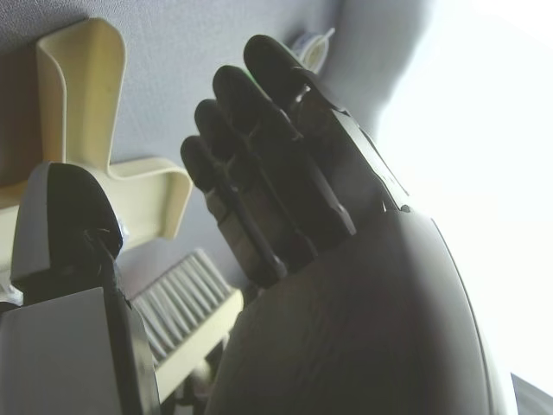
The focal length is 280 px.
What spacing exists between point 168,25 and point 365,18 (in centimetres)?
21.6

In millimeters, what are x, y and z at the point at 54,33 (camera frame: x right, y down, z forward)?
(-104, -81, 118)

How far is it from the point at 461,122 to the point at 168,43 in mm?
305

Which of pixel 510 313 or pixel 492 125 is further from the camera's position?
pixel 510 313

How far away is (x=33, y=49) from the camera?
0.12 metres

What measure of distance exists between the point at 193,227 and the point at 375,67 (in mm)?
271

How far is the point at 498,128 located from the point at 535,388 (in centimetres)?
57.8

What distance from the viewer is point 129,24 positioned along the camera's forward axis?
0.14m

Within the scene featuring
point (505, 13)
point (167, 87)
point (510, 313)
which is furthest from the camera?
point (510, 313)

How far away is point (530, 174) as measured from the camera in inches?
12.68

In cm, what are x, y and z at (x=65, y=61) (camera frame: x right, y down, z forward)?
(-10.5, -7.3, 12.7)

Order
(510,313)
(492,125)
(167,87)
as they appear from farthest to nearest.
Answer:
(510,313) > (492,125) > (167,87)

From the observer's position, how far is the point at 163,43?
0.541ft

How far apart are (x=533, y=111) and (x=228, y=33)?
0.30 m

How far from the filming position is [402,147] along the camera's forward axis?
0.38m

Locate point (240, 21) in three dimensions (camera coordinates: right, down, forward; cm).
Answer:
(-3.9, -14.1, 20.0)

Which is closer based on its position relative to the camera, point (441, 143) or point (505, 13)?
point (505, 13)

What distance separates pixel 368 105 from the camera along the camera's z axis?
35.9 centimetres

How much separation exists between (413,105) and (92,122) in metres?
0.32

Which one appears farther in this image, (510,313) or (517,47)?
(510,313)

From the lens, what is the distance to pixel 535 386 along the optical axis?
567mm

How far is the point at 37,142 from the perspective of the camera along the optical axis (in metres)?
0.14

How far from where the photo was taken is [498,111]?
0.969 feet
